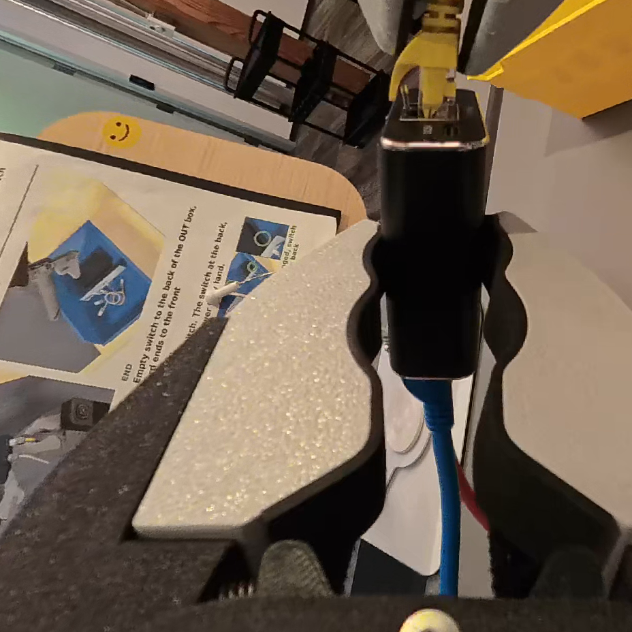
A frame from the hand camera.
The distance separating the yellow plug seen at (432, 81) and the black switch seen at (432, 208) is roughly 1.1 in.
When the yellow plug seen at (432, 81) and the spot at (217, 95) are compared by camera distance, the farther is the spot at (217, 95).
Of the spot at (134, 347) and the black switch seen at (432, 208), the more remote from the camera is the spot at (134, 347).
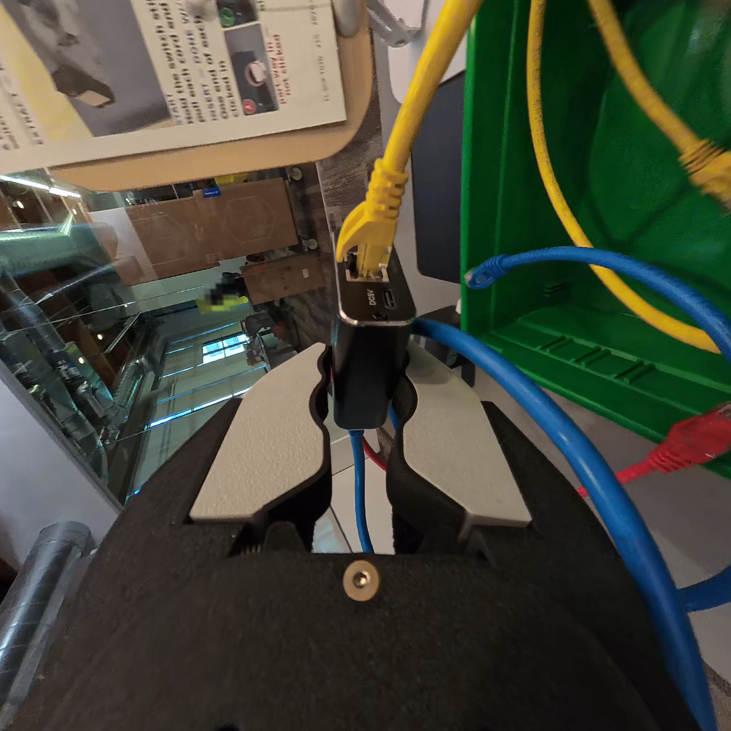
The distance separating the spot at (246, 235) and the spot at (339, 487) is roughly 101.1 in.
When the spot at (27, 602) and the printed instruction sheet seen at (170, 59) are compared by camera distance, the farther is the spot at (27, 602).
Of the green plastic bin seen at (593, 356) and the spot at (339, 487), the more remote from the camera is the spot at (339, 487).
